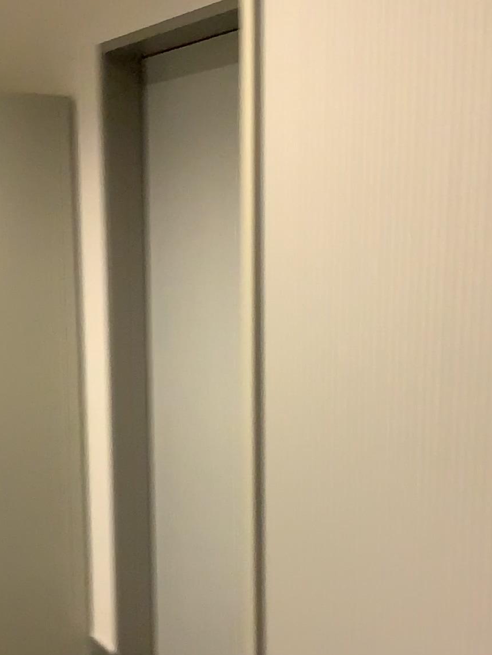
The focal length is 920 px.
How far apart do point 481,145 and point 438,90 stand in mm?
102

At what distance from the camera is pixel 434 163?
47.4 inches

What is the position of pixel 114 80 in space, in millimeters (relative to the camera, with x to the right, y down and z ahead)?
(-406, -756, 2861)

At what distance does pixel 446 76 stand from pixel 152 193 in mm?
1743

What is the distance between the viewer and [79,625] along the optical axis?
3.11 metres

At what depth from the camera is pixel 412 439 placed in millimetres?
1269

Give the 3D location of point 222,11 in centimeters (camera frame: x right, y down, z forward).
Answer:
(-6, -76, 228)

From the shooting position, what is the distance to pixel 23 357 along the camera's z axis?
2.91 m

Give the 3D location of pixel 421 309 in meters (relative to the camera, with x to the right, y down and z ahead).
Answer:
(0.23, -0.02, 1.24)

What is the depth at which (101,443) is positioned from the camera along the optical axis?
117 inches

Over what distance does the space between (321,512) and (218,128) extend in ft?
4.54

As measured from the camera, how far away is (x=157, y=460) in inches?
115

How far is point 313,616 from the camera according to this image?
1.47 metres

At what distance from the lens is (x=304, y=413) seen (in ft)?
4.78

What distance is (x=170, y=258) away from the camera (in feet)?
9.11

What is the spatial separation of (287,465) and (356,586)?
0.23 m
